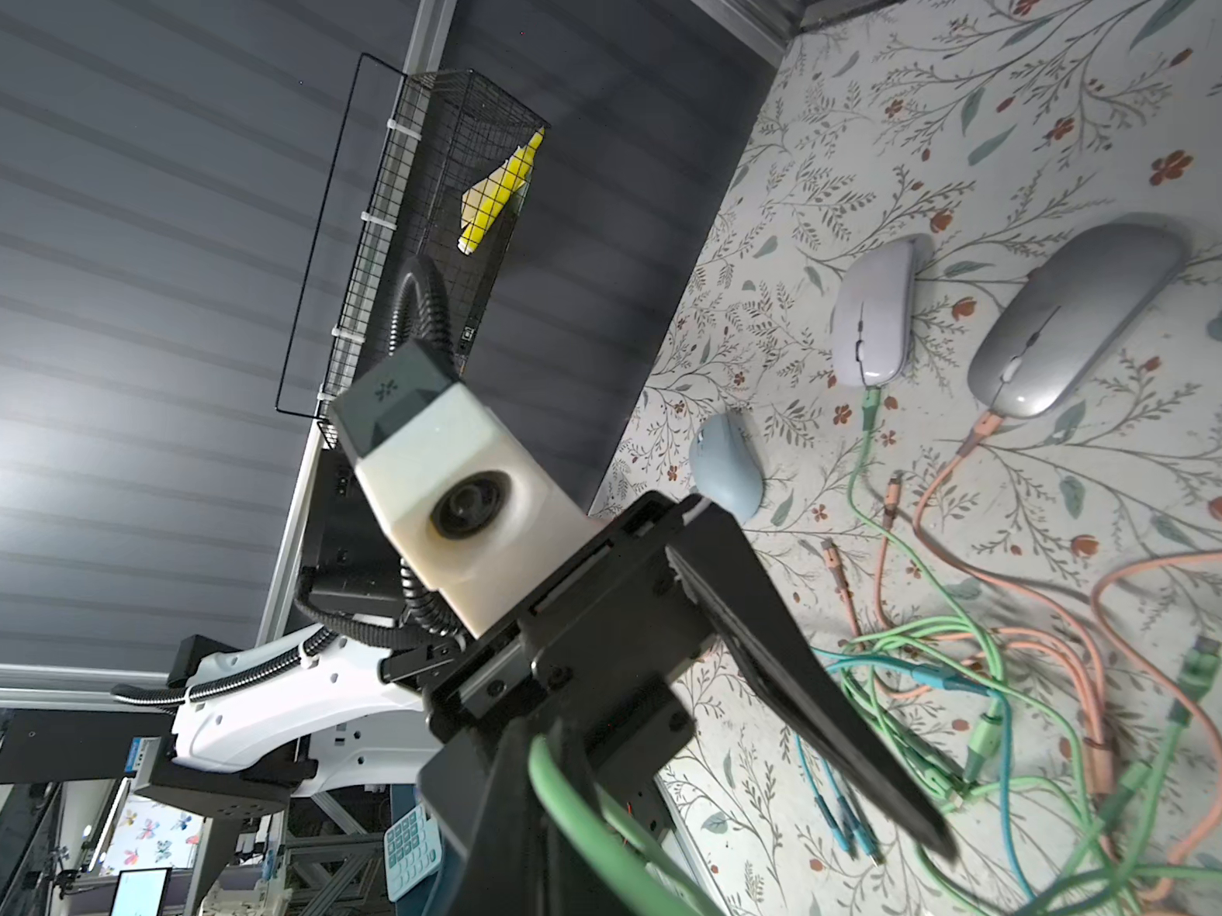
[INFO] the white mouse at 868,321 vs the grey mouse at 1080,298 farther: white mouse
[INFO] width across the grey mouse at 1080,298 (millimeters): 58
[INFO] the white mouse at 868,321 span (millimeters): 107
